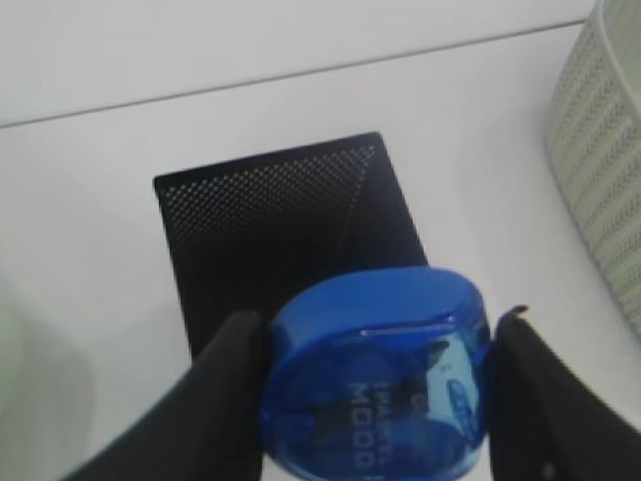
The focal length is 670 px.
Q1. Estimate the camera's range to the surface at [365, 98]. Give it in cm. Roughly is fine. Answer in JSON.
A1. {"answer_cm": 34}

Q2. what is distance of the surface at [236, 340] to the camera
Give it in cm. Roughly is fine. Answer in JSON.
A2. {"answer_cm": 11}

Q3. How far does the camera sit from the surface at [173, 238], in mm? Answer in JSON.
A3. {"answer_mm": 193}

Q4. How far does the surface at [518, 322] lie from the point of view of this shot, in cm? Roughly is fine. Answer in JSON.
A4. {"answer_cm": 11}

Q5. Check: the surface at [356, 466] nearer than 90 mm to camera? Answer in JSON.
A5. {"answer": false}

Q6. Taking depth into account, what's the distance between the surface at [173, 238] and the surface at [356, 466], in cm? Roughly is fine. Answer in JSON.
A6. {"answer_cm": 10}

